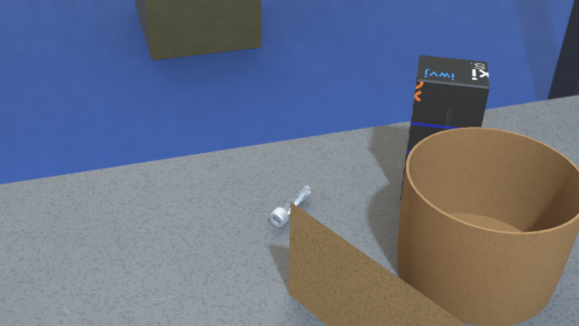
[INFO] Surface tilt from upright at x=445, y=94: 0 deg
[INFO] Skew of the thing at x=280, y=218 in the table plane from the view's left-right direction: 59 deg
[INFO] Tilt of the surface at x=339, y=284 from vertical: 0 deg
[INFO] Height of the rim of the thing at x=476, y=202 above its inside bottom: 5.2cm
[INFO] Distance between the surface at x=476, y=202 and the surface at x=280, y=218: 10.2cm
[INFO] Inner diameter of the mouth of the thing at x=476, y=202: 7.6cm
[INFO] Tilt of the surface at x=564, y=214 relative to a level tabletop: 89 deg
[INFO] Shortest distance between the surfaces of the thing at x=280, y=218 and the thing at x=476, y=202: 5.6cm
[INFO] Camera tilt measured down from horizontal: 35 deg
